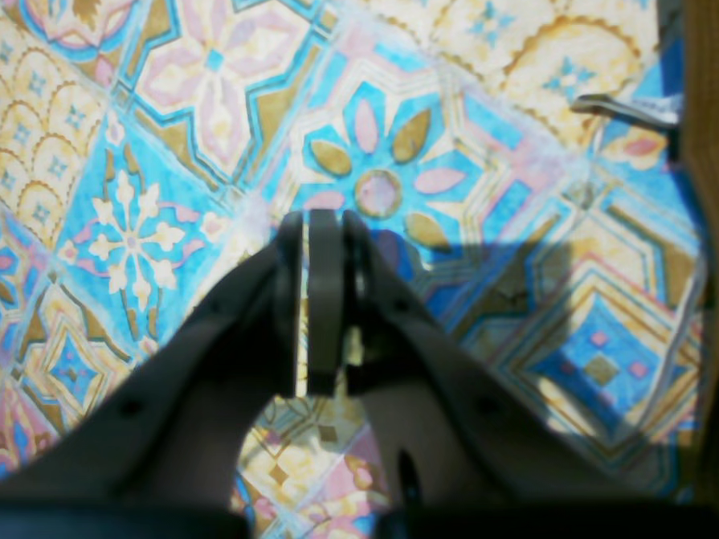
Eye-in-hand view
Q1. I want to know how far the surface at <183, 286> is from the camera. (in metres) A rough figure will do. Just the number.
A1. 0.19

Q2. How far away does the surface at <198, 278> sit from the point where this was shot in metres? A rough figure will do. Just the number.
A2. 0.19

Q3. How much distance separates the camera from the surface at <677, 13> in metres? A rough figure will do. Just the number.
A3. 0.12

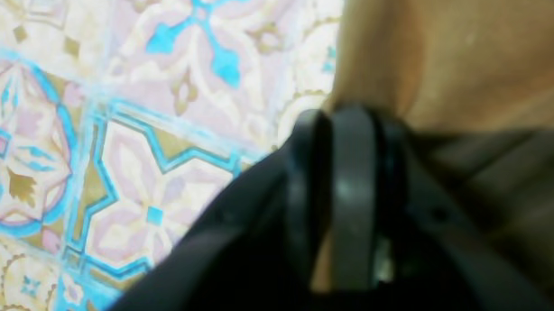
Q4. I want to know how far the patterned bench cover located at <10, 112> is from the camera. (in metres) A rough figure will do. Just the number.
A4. 0.25

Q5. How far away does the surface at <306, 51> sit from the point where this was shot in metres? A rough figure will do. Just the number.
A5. 0.19

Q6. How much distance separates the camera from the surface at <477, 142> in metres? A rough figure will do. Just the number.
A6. 0.14

